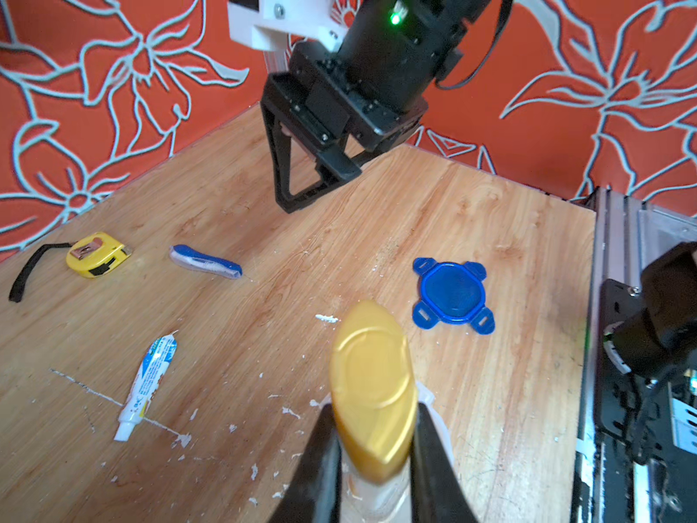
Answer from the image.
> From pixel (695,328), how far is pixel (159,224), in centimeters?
around 64.2 cm
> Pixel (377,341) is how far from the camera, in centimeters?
around 9.0 cm
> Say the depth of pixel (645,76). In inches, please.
around 14.8 in
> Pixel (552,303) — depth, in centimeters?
around 36.6 cm
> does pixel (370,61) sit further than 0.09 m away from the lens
yes
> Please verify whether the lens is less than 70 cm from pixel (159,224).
yes
